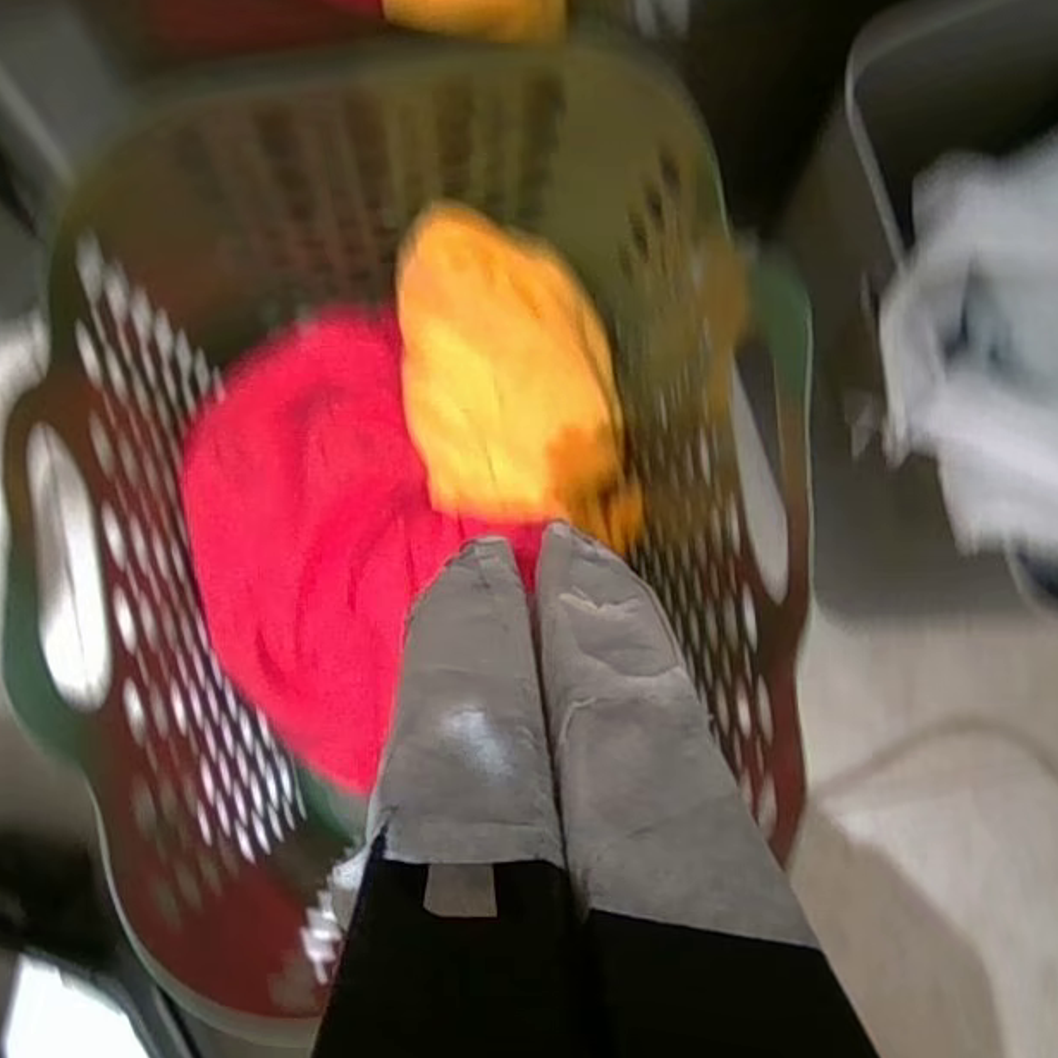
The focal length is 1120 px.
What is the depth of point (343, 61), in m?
0.443
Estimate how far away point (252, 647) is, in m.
0.578
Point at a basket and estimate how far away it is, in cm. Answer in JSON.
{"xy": [245, 209], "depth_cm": 51.5}
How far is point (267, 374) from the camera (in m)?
0.633
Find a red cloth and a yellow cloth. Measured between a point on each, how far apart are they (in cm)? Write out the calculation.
Red cloth: at (320, 535), depth ≈ 57.6 cm
Yellow cloth: at (511, 412), depth ≈ 59.1 cm
Gap across the image ≈ 12.0 cm
Depth gap = 59.1 - 57.6 = 1.5 cm
Straight-line distance = sqrt(gap across the image^2 + depth gap^2) = sqrt(12.0^2 + 1.5^2) = 12.1 cm
